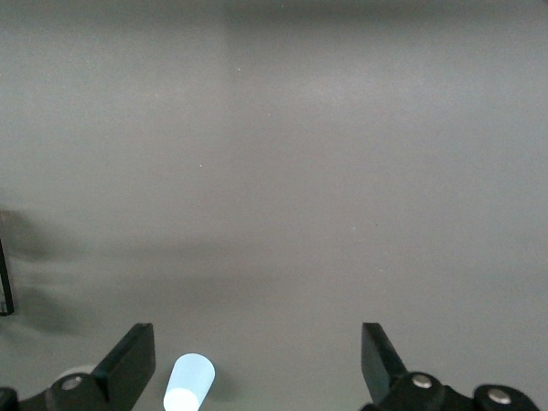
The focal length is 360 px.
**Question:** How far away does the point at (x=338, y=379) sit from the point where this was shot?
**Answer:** Looks like 63cm.

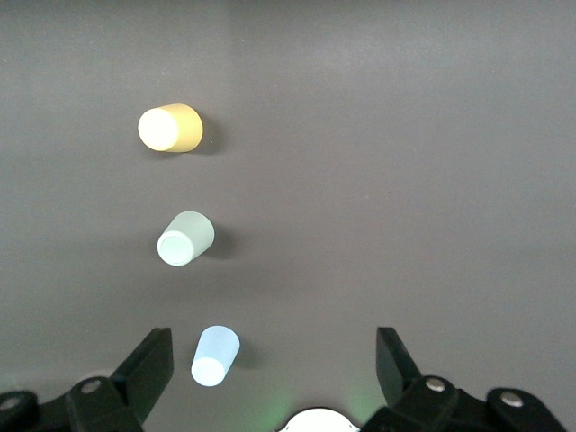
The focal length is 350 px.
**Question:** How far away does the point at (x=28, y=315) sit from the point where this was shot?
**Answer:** Looks like 66cm.

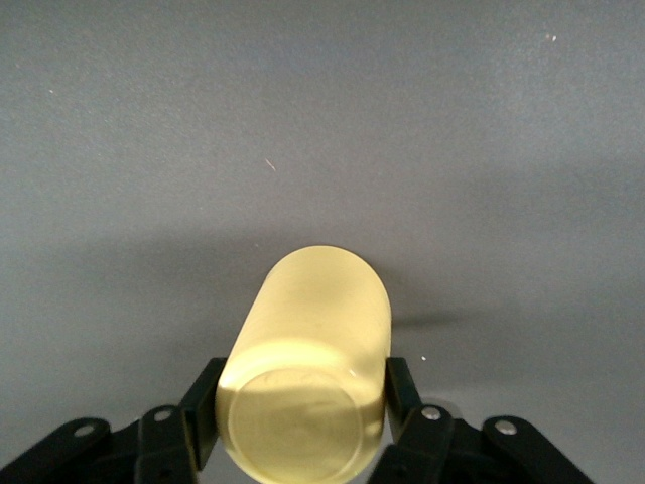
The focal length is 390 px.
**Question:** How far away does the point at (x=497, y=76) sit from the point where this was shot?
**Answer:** Looks like 17cm.

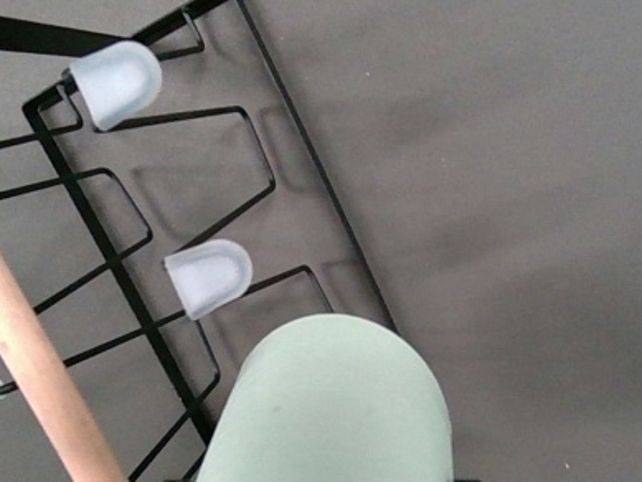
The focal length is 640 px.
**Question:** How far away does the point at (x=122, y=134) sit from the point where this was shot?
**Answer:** Looks like 35cm.

